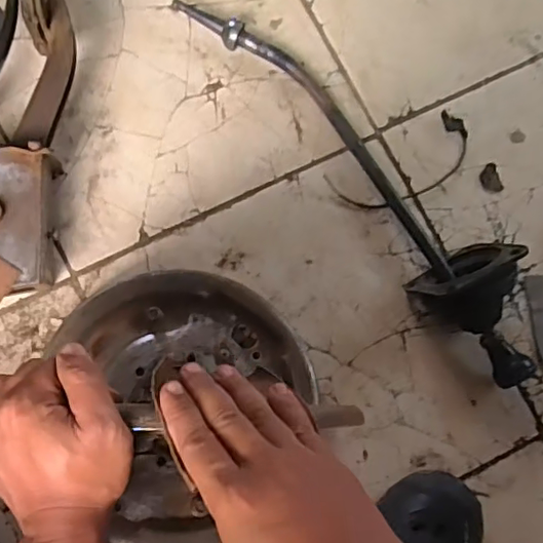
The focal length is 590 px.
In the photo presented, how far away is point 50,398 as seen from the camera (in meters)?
0.306

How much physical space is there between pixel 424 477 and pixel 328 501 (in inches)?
15.74

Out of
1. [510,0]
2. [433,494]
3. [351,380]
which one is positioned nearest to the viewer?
[433,494]

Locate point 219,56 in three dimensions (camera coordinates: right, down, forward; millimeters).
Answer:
(-66, -247, 757)

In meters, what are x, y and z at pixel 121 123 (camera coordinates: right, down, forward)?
(-0.178, -0.168, 0.719)

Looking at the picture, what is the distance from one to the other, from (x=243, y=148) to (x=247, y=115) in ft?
0.133

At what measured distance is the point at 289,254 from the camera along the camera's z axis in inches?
27.84

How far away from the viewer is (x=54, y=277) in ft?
2.156

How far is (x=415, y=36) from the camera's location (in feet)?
2.600

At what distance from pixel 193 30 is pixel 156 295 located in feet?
1.086

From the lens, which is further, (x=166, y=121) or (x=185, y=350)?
(x=166, y=121)

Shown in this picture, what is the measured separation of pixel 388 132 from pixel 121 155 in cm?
31.6

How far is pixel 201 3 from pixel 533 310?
1.735 feet

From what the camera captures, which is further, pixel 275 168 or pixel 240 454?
pixel 275 168

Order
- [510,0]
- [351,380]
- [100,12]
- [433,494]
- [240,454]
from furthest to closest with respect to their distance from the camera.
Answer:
[510,0] > [100,12] > [351,380] > [433,494] > [240,454]

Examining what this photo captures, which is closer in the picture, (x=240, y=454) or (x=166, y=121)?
(x=240, y=454)

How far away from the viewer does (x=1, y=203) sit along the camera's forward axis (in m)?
0.601

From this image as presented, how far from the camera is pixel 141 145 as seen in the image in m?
0.715

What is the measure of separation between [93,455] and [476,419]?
507 mm

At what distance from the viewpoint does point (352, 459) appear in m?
0.632

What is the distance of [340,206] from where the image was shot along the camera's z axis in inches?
28.54

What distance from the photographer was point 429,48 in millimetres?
791

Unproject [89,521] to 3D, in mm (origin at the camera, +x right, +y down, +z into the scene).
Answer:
(-98, 135, 294)
